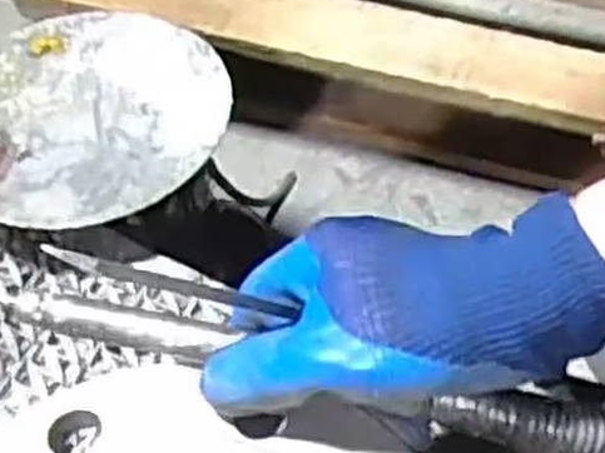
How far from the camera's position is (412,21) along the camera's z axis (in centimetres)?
75.8

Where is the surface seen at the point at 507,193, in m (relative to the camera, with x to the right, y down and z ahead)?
(0.174, -0.028, 0.834)

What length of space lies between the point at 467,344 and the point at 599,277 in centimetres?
4.8

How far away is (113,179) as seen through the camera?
55.8cm

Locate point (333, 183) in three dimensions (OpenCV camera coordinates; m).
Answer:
(0.027, -0.037, 0.850)

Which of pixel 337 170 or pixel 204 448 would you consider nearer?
pixel 204 448

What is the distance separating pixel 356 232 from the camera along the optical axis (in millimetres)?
363

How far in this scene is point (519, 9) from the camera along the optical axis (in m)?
0.95

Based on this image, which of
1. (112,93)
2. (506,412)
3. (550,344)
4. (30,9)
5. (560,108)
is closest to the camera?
(550,344)

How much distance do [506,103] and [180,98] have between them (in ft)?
0.85

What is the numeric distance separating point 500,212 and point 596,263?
52.9cm

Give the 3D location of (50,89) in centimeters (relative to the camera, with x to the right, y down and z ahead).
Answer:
(-14.5, -8.0, 60.0)

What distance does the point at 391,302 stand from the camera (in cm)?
33.4

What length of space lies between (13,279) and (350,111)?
1.186ft

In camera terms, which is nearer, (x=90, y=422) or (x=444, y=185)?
(x=90, y=422)

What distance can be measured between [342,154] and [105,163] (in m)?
0.33

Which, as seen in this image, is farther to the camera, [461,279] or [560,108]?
[560,108]

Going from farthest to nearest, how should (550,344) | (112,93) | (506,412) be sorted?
(112,93) → (506,412) → (550,344)

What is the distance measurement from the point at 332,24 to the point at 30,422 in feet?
1.47

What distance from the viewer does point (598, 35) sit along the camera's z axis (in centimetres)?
90.7

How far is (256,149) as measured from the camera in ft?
2.85

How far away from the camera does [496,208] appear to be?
830mm

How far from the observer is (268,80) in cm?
87.4
